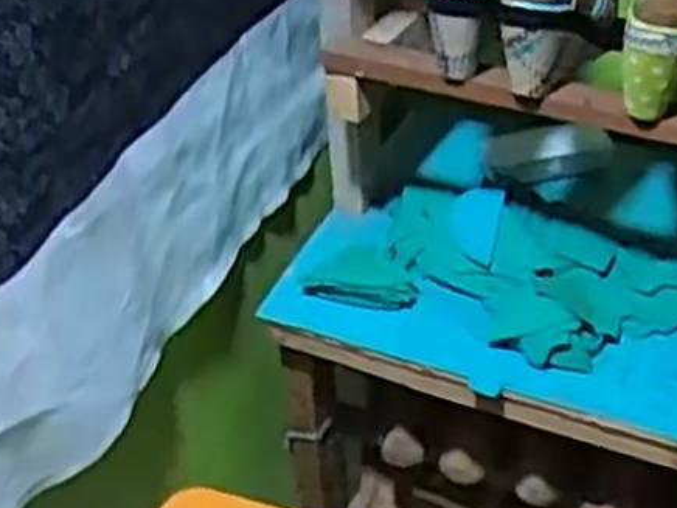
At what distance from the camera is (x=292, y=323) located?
1245mm

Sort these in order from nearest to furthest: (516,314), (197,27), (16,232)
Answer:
(16,232)
(197,27)
(516,314)

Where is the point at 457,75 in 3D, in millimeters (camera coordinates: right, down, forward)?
(112, -169, 1110)

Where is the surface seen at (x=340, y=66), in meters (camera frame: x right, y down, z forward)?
(0.002, -0.185, 1.163)

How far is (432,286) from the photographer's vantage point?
1244 mm

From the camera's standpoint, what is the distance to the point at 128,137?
3.370 feet

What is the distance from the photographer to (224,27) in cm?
111.9

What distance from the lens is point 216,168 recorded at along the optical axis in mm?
1209

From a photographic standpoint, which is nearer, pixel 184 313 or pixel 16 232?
pixel 16 232

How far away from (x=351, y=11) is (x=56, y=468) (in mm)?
527

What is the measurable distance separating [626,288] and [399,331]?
0.25m

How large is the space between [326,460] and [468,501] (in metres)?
0.20

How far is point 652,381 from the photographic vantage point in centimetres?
115.5

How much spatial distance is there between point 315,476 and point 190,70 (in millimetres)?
546

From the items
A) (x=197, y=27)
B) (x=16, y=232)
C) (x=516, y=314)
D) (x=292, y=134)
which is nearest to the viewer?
(x=16, y=232)

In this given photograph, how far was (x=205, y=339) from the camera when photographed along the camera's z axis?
4.429ft

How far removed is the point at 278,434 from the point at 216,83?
479 mm

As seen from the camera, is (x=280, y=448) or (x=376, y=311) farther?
(x=280, y=448)

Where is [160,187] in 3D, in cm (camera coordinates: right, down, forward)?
(-16.3, -6.1, 108.6)

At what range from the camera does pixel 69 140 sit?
944 mm

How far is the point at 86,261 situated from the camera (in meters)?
1.01

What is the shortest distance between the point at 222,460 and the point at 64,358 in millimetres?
466
